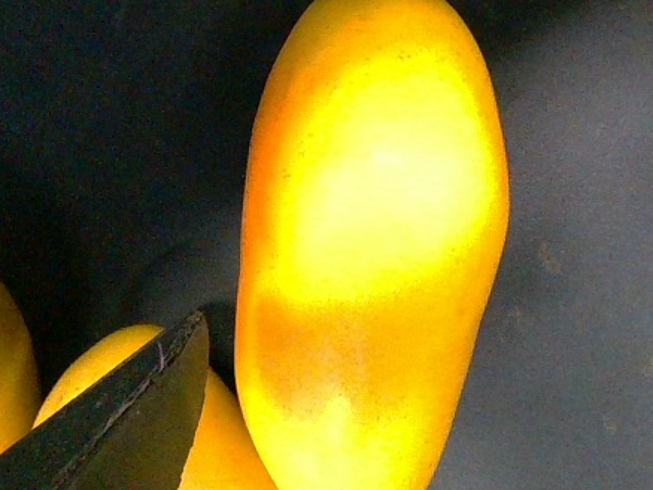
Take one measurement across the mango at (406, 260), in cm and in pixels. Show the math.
Actual size ~ 5.4 cm
Edge pixels: (241, 244), (496, 270)
Size in pixels = sqrt((496 - 241)**2 + (270 - 244)**2) = 256 px
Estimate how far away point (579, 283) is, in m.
0.161
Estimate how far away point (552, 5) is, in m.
0.161
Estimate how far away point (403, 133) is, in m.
0.112
